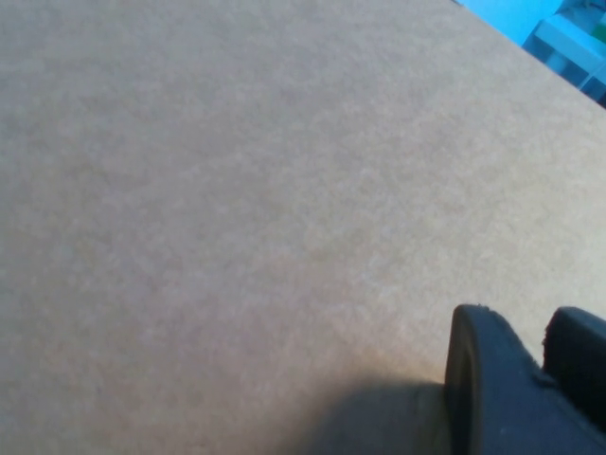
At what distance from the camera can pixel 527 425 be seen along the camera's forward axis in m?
0.061

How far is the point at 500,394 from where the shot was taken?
2.86 inches

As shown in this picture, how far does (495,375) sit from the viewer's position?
3.13 inches

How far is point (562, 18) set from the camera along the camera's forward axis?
1.060 m

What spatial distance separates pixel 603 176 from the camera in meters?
0.168

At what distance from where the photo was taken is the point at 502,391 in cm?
7.3

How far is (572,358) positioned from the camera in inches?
4.10

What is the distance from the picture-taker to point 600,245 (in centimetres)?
14.8

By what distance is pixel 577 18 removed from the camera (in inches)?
42.06
